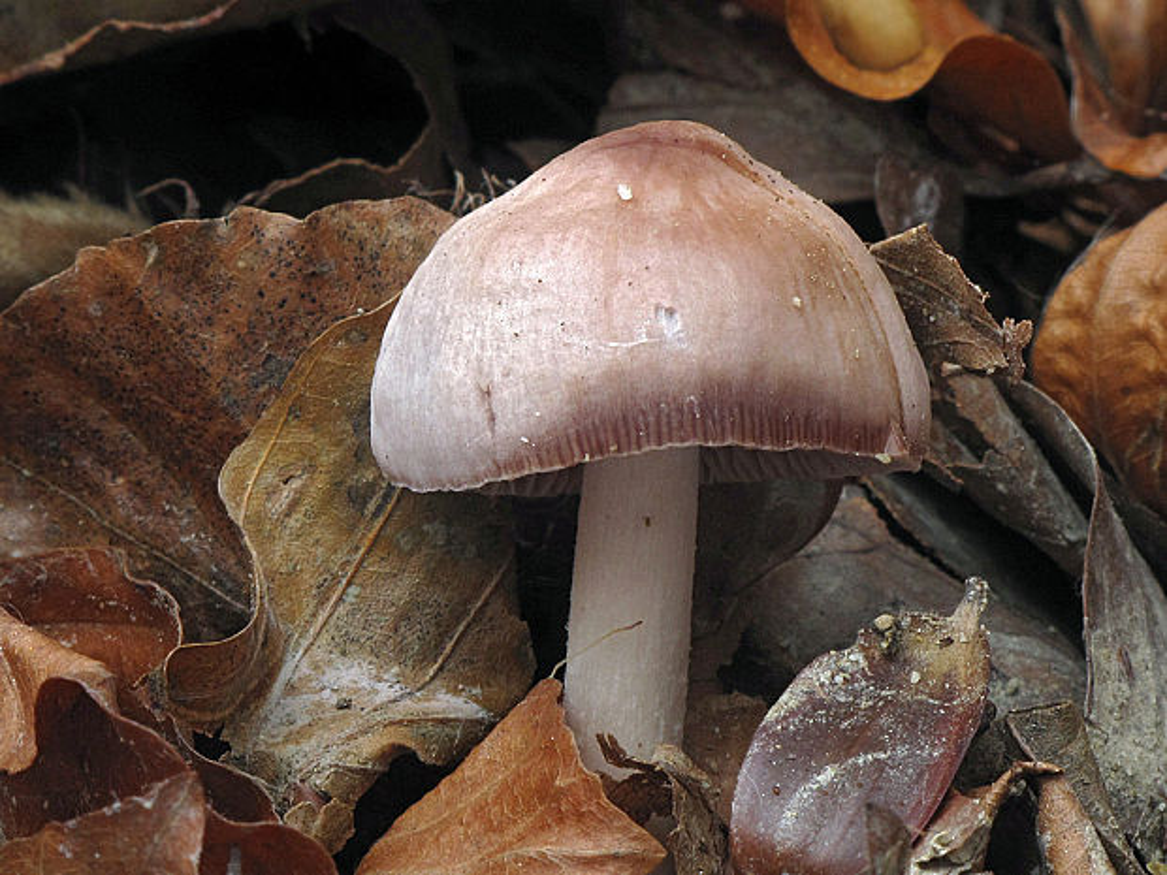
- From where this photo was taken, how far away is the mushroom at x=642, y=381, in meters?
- About 0.126 m
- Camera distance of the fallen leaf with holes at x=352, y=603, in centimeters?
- About 14.8 cm
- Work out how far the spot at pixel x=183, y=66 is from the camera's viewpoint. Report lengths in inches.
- About 7.5 in
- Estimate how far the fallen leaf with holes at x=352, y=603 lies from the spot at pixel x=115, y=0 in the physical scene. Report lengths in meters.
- About 0.061 m
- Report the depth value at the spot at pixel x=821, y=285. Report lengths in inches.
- About 5.2 in
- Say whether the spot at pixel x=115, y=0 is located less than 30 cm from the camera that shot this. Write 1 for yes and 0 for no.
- 1
